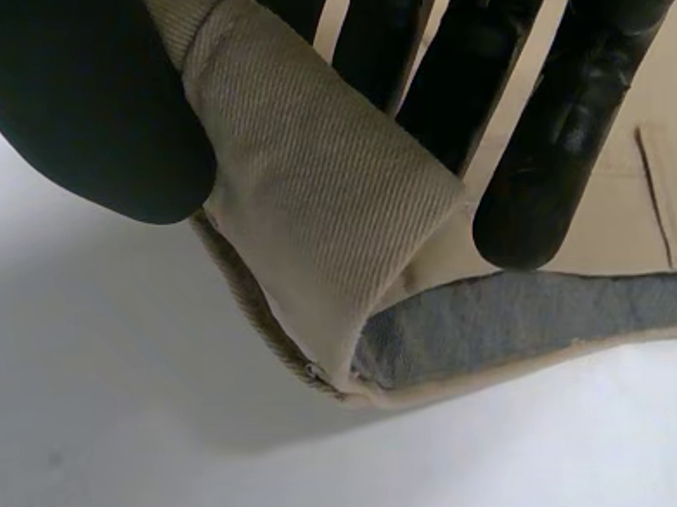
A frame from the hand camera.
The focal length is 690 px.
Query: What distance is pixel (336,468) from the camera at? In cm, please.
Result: 17.9 cm or so.
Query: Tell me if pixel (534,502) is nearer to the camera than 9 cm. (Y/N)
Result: N.
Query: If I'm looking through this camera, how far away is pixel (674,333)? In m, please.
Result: Roughly 0.249 m from the viewpoint.
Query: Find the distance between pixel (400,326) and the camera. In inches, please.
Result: Pixel (400,326) sits about 7.8 in away.
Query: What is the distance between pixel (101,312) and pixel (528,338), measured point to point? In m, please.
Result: That's roughly 0.131 m.
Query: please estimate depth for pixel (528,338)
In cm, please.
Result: Approximately 22.0 cm.
